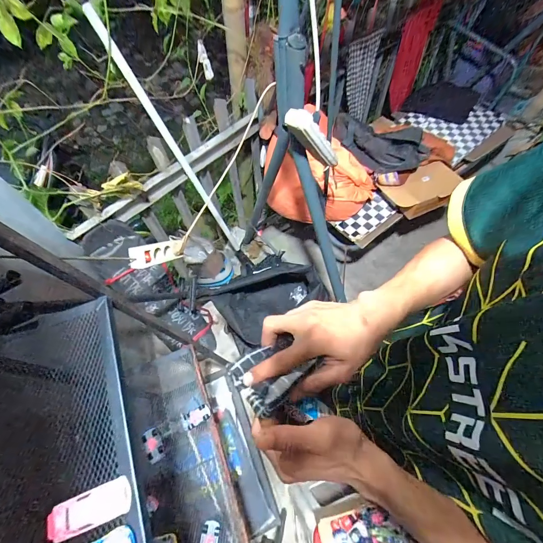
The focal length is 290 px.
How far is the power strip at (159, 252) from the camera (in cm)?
81.7
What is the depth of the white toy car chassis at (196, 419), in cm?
70.8
